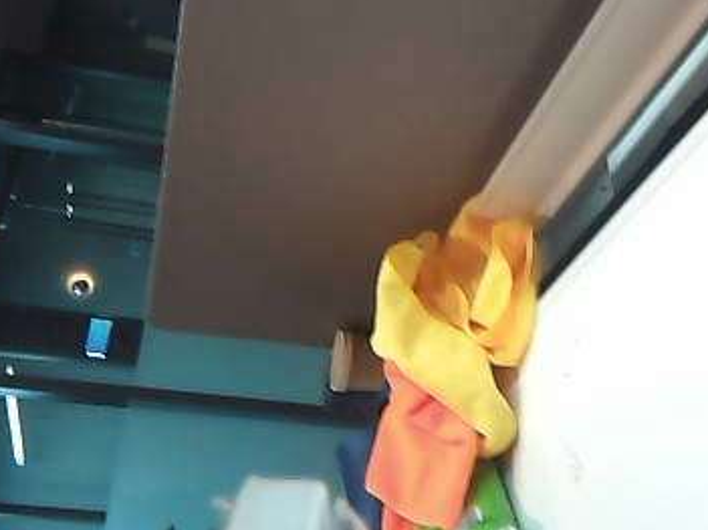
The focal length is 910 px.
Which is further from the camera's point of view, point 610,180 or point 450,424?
point 450,424

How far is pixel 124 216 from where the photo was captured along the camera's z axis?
16.119ft

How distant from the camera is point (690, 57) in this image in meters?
0.602

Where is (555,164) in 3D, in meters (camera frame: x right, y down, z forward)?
(0.173, -0.086, 0.777)

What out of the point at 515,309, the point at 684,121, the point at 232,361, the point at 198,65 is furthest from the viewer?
the point at 232,361

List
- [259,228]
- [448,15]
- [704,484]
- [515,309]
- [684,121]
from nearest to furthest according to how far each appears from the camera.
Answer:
1. [704,484]
2. [684,121]
3. [448,15]
4. [515,309]
5. [259,228]

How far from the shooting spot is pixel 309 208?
35.67 inches

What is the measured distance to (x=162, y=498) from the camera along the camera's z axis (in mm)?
3097

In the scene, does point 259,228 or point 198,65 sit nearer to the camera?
point 198,65

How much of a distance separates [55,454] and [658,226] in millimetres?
3878

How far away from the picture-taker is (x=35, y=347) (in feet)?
15.397

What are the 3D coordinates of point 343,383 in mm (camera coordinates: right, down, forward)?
(-12, 142, 1121)

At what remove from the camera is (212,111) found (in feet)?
2.570

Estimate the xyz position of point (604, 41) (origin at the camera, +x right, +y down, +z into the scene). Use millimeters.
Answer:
(181, -161, 647)

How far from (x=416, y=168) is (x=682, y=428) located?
367mm

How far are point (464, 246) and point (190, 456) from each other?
2446 millimetres

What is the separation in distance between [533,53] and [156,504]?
267.3cm

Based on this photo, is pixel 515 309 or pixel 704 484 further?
pixel 515 309

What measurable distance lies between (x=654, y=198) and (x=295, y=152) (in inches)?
13.16

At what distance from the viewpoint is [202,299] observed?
3.510ft

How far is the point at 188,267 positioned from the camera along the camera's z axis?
1007mm

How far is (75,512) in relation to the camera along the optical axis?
4.052 m

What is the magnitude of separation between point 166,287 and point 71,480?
10.924 ft
